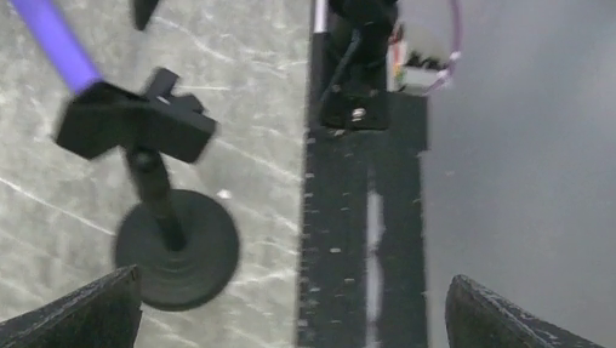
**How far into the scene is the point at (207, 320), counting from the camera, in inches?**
It's about 17.3 inches away.

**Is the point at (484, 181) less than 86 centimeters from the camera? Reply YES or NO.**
YES

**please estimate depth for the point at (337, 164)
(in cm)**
The camera is 51.8 centimeters from the point at (337, 164).

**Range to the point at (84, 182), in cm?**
Roughly 48.1 centimeters.

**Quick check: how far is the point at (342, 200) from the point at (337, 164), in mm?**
Roughly 39 millimeters.

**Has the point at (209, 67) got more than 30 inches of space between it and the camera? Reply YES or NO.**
NO

